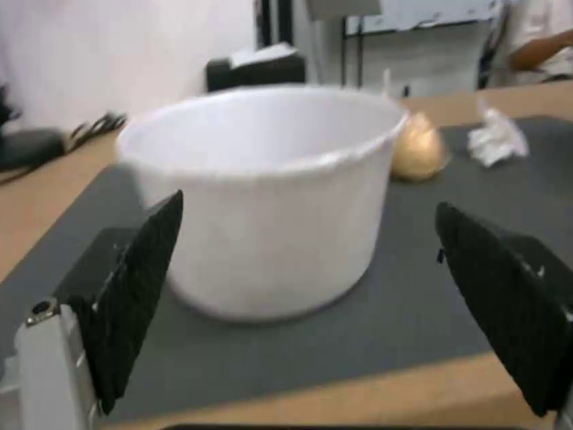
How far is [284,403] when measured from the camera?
20.0cm

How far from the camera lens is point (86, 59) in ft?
2.333

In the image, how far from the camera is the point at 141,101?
75.1 centimetres

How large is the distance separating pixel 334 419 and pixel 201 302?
112 mm

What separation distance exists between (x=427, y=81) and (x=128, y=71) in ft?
10.236

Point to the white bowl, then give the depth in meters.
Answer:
(263, 191), 0.191 meters

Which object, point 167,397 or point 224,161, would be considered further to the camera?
point 224,161

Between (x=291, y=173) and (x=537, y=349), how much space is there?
12.7cm

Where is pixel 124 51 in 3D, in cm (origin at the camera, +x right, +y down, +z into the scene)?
(-35.6, -27.0, 71.9)

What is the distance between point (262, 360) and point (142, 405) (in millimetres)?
77

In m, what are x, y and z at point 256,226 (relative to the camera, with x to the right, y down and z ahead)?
(-0.018, 0.005, 0.202)

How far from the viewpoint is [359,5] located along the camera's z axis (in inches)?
68.70

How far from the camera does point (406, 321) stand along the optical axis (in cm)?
24.3

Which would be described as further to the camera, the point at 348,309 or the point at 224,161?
the point at 224,161

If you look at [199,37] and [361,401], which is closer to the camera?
[361,401]

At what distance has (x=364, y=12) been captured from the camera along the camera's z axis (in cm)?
175.6

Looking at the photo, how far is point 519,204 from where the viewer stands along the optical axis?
0.355m

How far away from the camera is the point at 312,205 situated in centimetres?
20.6
